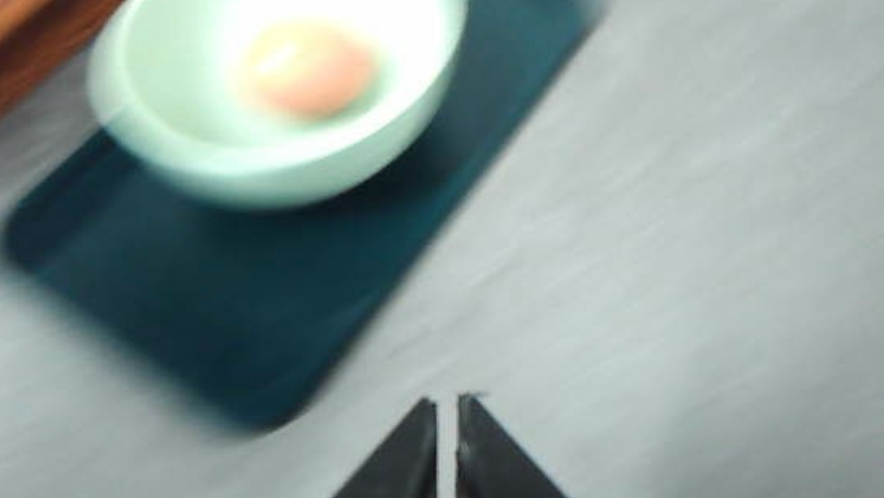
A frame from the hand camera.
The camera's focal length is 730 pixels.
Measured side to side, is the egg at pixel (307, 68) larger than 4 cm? yes
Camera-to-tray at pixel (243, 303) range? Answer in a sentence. The camera's distance to the tray at pixel (243, 303) comes out to 28.8 cm.
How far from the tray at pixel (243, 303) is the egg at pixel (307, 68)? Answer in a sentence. The estimated distance from the tray at pixel (243, 303) to the egg at pixel (307, 68) is 10.0 cm.
